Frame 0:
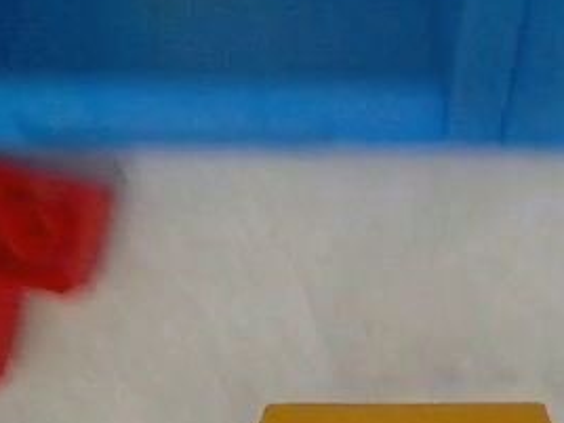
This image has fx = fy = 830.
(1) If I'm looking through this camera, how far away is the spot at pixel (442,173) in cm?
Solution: It's 24.3 cm away.
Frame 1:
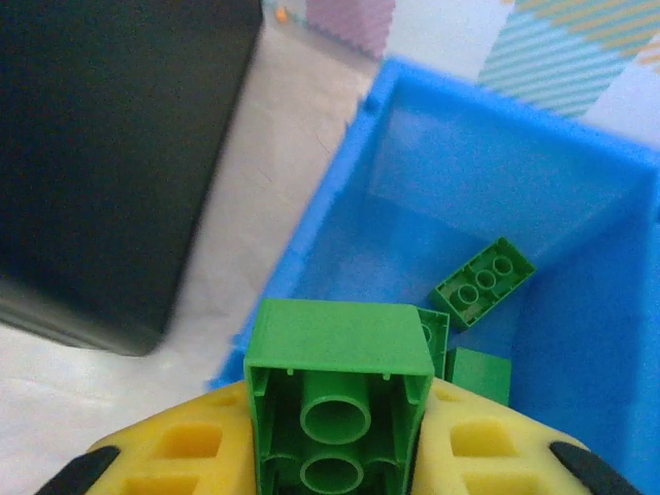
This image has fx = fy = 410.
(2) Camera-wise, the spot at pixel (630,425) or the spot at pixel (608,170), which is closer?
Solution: It looks like the spot at pixel (630,425) is nearer.
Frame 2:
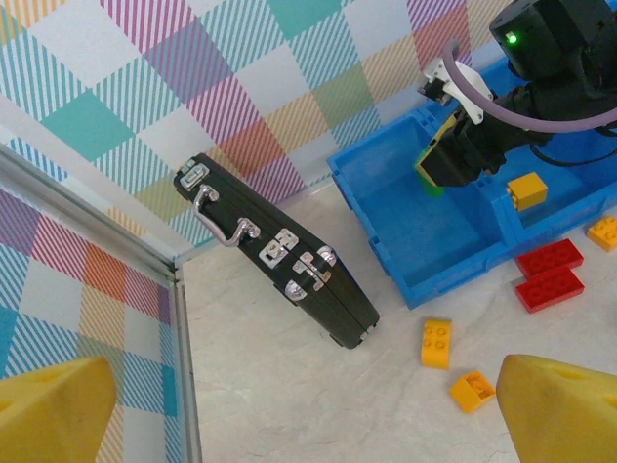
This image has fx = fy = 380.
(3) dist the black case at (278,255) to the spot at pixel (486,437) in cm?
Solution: They're about 30.8 cm apart.
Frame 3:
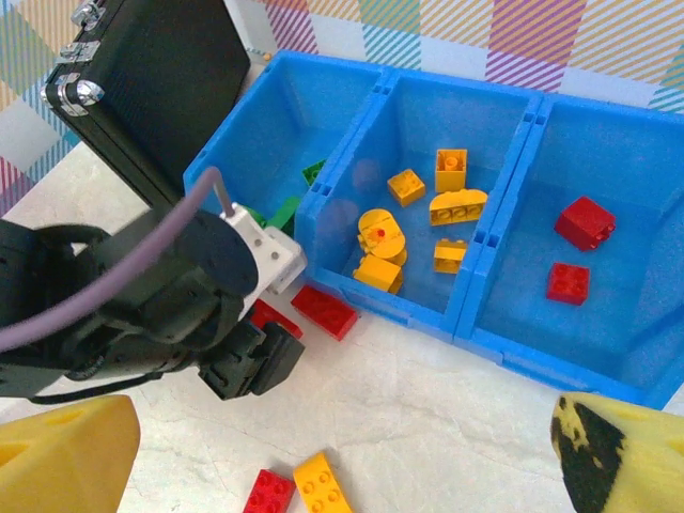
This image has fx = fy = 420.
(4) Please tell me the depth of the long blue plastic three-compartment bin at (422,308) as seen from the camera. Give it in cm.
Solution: About 37.5 cm.
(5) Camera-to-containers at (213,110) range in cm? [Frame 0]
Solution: It's about 19.4 cm away.
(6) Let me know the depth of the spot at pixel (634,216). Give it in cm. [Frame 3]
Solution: The camera is 42.6 cm from the spot at pixel (634,216).
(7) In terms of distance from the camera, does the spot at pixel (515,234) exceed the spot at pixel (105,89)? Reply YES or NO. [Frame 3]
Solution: YES
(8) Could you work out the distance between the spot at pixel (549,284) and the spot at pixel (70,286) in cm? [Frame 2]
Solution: ~64.7 cm
